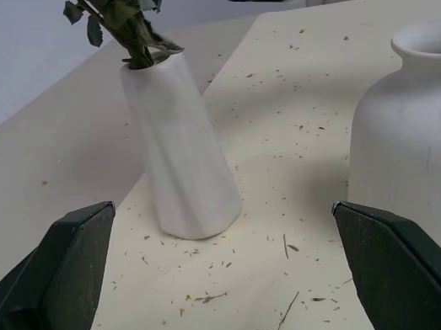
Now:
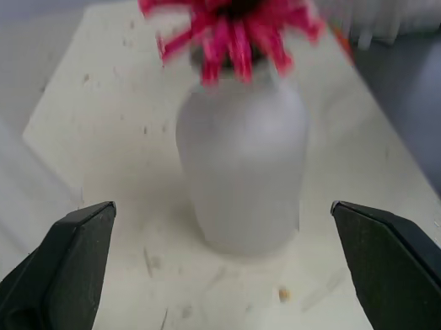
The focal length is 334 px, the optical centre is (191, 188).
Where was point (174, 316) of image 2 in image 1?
[327, 315]
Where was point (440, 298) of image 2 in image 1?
on the gripper
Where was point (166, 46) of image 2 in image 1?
moved
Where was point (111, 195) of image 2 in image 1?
[274, 181]
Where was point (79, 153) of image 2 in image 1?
[246, 136]
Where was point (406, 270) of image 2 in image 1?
on the gripper
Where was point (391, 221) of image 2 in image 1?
on the gripper
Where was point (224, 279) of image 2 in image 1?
hidden
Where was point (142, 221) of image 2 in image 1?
[303, 212]
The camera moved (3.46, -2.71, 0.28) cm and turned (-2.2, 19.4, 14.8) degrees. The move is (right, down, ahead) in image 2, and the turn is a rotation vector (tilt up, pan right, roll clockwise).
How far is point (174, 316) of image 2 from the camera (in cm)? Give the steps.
Match in image 1: (327, 315)
Lens distortion: small
With the camera's turn undone = (327, 315) rotated by (2.2, -19.4, -14.8) degrees = (230, 269)
Shift in x = 230 - 174 = 56 px
Pixels from centre = 230 - 191 = 39 px
Depth = (focal length * move right - pixels from centre * move ahead) / shift = (334 * 3.46 - 39 * 0.28) / 56 = (1155.64 - 10.92) / 56 = 1144.72 / 56 = 20.4 cm
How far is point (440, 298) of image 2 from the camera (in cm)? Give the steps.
Match in image 1: it moves with the camera, so can't triangulate
Depth ~ 6.1 cm
